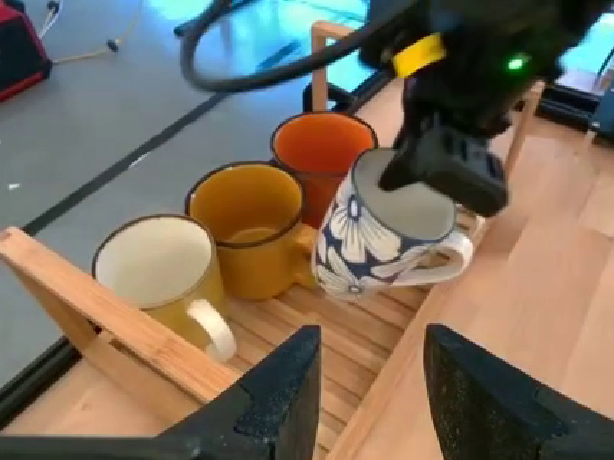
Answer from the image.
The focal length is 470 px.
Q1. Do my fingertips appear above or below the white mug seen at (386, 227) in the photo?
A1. below

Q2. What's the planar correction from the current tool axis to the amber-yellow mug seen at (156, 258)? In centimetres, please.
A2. 14.7cm to the left, 6.8cm down

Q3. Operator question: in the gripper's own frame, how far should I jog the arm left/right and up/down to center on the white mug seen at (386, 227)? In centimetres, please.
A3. 2.7cm to the right, 2.8cm down

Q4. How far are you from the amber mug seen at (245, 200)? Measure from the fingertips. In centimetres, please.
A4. about 38.9cm

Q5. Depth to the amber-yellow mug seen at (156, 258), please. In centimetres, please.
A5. about 36.7cm

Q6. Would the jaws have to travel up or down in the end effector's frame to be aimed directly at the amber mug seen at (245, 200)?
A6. down

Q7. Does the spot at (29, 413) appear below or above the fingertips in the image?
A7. below

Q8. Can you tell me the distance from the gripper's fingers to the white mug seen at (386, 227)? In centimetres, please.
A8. about 20.2cm

